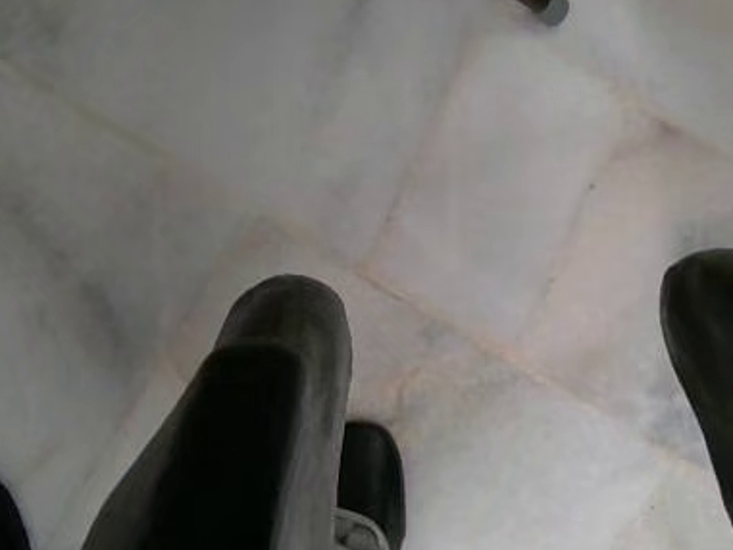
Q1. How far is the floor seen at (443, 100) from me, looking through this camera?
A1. Approximately 0.683 m.

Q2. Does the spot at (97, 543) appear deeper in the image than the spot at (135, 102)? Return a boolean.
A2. False

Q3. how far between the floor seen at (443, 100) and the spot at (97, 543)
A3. Just about 0.648 m.

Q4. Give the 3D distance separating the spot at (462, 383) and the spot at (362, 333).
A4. My estimate is 0.095 m.

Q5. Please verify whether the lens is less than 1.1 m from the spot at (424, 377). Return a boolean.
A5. True

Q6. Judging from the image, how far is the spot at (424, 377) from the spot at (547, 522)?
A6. That's roughly 0.159 m.

